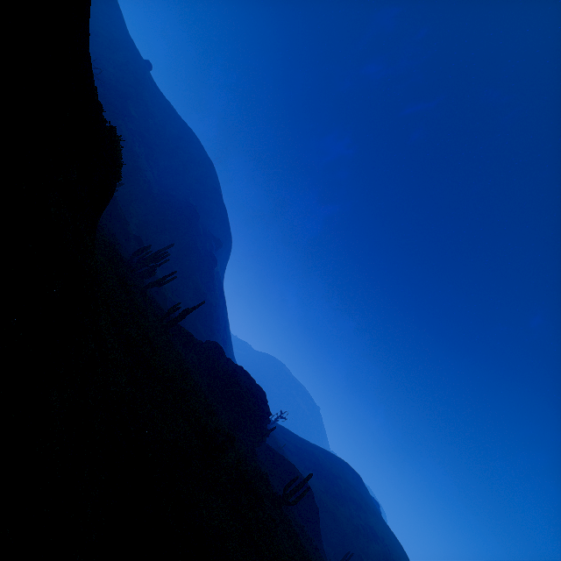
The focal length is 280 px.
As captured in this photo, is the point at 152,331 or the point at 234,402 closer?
the point at 152,331

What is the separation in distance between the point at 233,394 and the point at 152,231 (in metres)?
46.2

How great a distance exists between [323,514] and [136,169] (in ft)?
278

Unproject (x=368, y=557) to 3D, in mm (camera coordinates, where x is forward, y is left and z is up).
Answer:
(54031, -16969, -53440)

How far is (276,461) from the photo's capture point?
129 ft

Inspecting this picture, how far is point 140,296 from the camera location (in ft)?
70.5

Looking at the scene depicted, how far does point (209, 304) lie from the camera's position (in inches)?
2810

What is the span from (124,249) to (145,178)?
36863mm

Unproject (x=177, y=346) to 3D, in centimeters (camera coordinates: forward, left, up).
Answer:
(2442, 897, -576)

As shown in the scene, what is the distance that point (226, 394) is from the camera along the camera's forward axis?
30.2m

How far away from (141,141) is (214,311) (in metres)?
49.7

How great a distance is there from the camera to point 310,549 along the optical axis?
23.4 m

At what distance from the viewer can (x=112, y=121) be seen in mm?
63219

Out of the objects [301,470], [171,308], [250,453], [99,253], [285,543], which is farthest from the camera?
[301,470]

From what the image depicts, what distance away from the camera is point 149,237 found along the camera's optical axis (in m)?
60.7

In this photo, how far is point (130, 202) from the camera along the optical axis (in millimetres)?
59125

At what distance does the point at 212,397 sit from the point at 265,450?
65.2 ft

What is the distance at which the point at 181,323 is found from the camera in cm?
5891

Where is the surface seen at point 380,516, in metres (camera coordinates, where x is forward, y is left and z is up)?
(75.25, -26.93, -63.37)

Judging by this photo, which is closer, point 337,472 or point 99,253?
point 99,253

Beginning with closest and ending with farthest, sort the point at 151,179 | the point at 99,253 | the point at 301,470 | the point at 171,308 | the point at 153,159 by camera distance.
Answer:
the point at 99,253
the point at 171,308
the point at 301,470
the point at 151,179
the point at 153,159

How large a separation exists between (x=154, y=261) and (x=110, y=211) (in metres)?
15.9

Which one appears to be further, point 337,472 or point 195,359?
point 337,472
